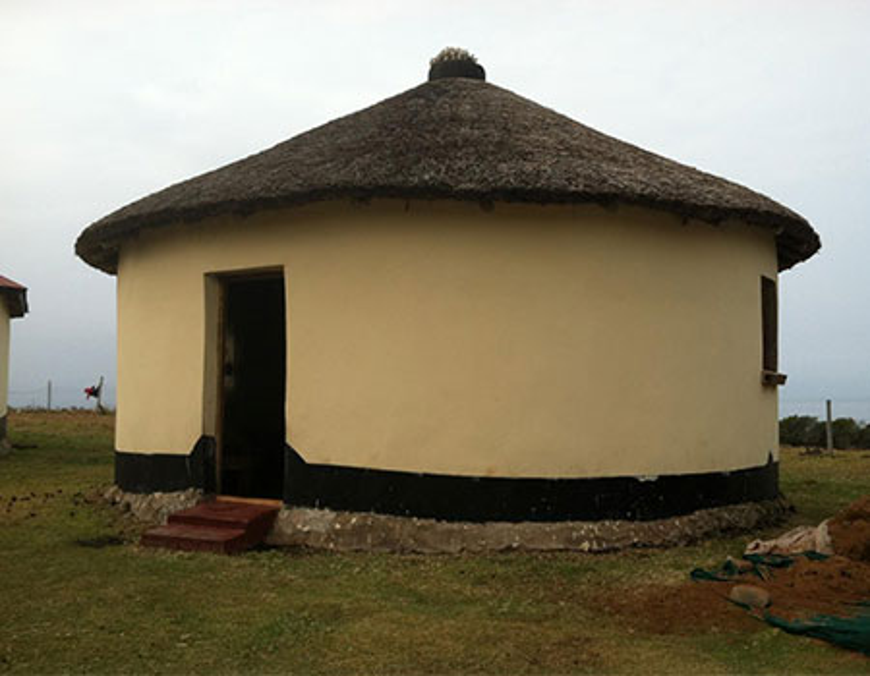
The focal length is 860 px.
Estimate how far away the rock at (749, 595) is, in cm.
521.5
